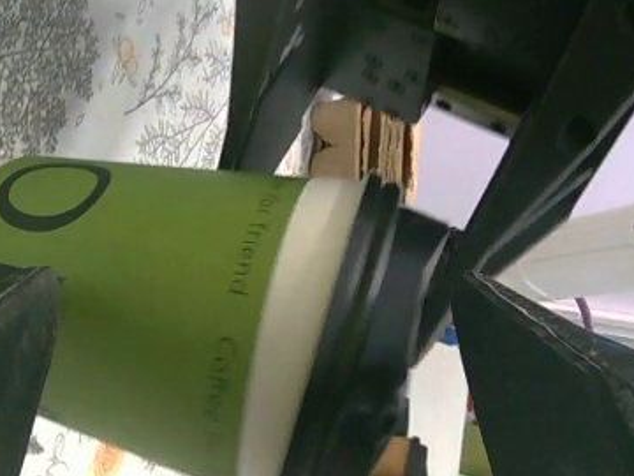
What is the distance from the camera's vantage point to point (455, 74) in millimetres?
237

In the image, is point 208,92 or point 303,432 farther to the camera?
point 208,92

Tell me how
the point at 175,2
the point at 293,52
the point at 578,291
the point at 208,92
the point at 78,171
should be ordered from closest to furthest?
the point at 78,171 → the point at 293,52 → the point at 175,2 → the point at 208,92 → the point at 578,291

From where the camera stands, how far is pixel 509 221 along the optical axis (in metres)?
0.186

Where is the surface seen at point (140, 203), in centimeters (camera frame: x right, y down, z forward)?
(-4.1, -0.8, 15.7)

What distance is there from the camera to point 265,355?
0.138 m

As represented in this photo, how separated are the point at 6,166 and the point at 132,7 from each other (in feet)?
0.368

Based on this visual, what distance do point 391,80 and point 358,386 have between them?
0.129 meters

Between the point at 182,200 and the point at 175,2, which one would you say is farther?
the point at 175,2

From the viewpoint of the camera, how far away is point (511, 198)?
0.184m

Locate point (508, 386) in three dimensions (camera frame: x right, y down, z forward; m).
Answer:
(0.032, 0.025, 0.121)

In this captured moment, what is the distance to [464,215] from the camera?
947 millimetres

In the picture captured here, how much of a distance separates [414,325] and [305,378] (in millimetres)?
24

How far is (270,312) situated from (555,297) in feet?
1.502

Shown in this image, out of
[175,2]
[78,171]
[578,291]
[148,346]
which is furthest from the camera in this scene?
[578,291]

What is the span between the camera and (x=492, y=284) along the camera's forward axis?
13.7cm

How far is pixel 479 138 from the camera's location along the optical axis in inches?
34.59

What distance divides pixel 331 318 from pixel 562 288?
1.445 feet

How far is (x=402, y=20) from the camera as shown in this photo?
211 millimetres

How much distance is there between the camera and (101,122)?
25.5 centimetres

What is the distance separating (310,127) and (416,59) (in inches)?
13.43

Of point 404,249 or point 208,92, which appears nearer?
point 404,249

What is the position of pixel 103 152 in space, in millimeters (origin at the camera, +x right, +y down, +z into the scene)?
(-82, -33, 259)
